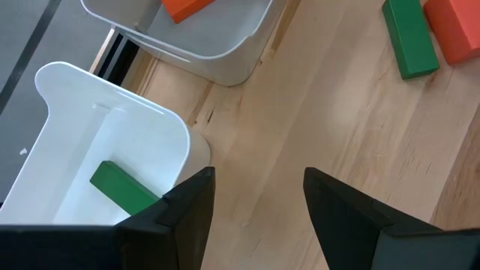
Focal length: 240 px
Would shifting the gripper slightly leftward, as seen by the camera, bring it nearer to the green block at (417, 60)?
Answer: no
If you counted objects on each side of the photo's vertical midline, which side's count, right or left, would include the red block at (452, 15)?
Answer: right
